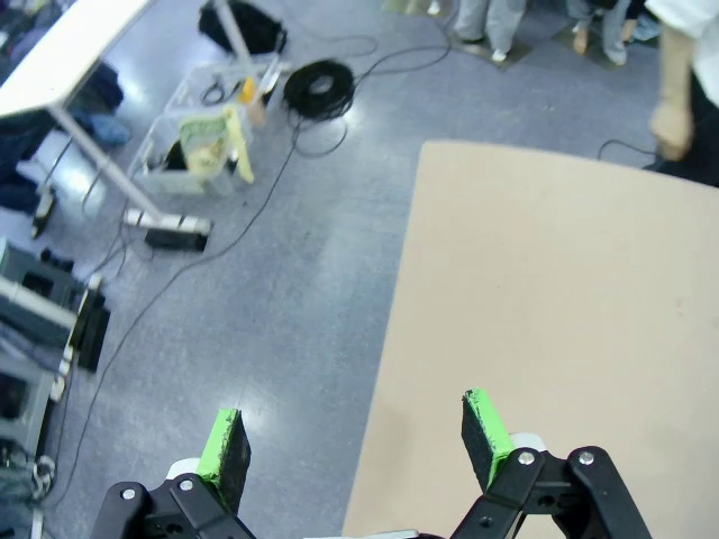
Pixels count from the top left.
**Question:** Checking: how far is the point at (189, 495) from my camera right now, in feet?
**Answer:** 0.3 ft

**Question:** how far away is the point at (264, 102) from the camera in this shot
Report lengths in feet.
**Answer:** 5.8 ft

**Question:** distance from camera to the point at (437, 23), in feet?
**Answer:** 6.0 ft

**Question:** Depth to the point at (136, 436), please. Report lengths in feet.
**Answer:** 4.2 ft

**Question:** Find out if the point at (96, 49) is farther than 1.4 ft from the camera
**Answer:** Yep

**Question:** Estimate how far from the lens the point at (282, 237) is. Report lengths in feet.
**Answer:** 4.8 ft

